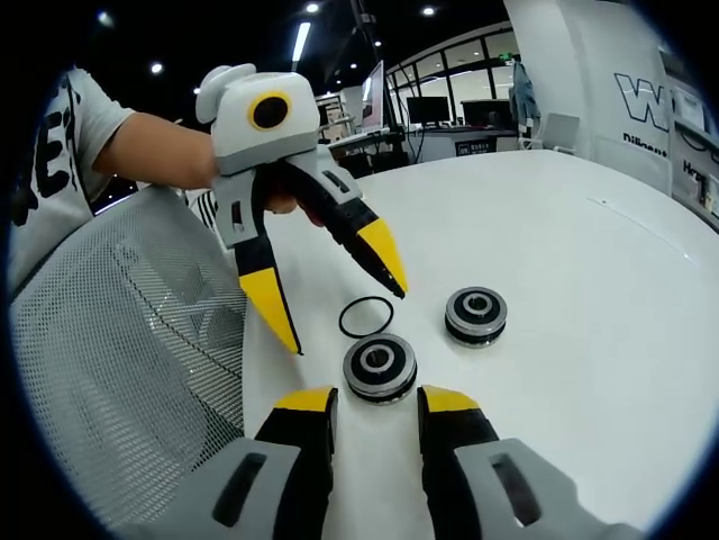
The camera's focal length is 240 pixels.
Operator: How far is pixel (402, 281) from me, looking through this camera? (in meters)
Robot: 0.141 m
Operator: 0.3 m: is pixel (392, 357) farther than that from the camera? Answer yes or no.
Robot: no
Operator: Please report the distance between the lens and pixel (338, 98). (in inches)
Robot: 160.5 in
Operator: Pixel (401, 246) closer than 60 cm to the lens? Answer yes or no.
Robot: yes
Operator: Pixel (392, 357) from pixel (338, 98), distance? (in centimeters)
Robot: 558.2 cm
